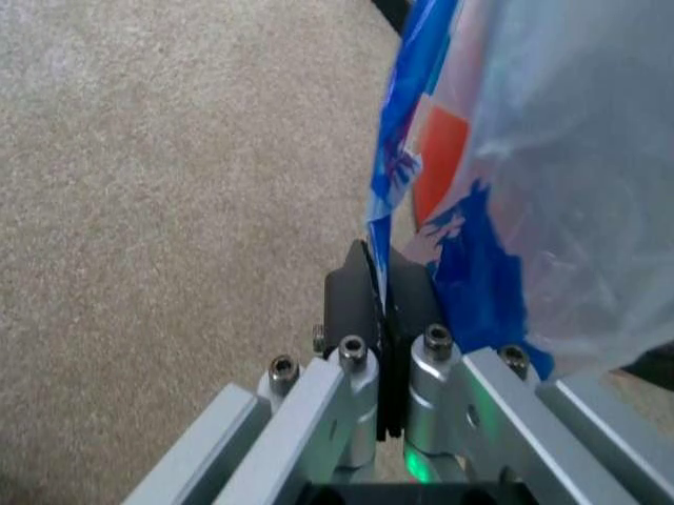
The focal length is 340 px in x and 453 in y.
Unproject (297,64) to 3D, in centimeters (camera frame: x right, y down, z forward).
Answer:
(-5.2, -20.3, 48.9)

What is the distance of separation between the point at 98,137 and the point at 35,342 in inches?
6.63

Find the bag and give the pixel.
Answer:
[507, 158]

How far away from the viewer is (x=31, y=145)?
13.18 inches

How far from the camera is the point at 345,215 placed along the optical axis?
415mm

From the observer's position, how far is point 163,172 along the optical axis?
0.365 metres

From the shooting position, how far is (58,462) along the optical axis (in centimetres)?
25.1

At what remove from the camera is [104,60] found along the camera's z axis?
39.6 cm

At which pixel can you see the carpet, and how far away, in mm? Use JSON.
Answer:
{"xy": [157, 189], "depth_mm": 356}

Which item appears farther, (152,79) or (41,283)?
(152,79)

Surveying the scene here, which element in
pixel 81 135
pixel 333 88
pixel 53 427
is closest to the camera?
pixel 53 427

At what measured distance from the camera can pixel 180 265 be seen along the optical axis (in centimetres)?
33.2

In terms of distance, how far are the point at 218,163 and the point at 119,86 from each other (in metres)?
0.132

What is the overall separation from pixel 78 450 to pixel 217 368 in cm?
10.8

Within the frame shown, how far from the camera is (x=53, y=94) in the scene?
0.363 meters

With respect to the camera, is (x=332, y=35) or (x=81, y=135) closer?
(x=81, y=135)

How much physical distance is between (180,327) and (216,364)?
0.042 m

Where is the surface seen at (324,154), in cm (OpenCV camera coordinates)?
(-1.1, -9.6, 44.1)

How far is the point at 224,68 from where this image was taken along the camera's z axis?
44.7cm
